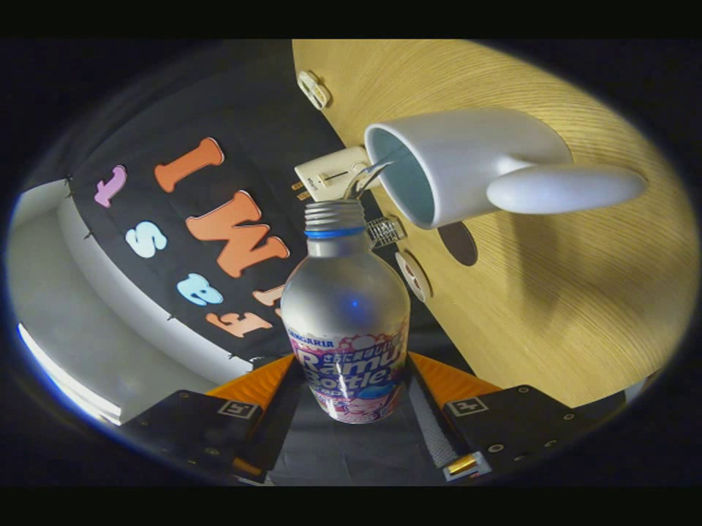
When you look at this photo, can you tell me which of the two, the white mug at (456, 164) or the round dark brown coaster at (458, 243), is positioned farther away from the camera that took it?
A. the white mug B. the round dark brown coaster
B. the round dark brown coaster
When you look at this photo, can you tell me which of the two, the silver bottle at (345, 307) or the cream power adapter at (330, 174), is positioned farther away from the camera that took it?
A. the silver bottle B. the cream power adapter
B. the cream power adapter
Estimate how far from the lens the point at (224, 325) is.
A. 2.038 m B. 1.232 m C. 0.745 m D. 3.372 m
B. 1.232 m
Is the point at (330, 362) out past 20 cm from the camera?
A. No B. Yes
A. No
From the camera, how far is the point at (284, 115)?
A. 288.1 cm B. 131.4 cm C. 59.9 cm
C. 59.9 cm
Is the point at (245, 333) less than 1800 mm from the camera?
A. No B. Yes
B. Yes
